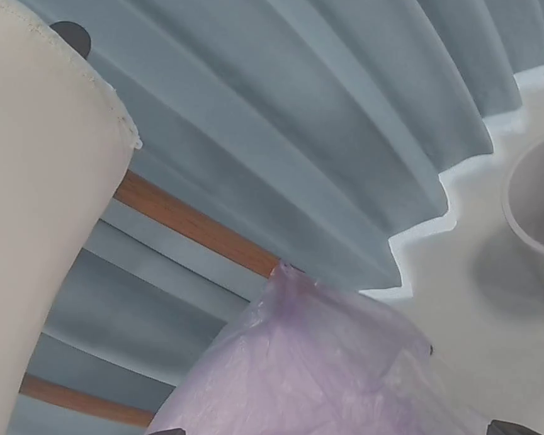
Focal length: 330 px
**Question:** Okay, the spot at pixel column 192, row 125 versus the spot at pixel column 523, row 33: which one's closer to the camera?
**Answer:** the spot at pixel column 192, row 125

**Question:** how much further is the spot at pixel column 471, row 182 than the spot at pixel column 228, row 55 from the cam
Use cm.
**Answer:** 21.5 cm

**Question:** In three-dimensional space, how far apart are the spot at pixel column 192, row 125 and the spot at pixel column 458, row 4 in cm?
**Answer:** 57.5 cm

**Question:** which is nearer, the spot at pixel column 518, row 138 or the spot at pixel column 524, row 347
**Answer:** the spot at pixel column 524, row 347

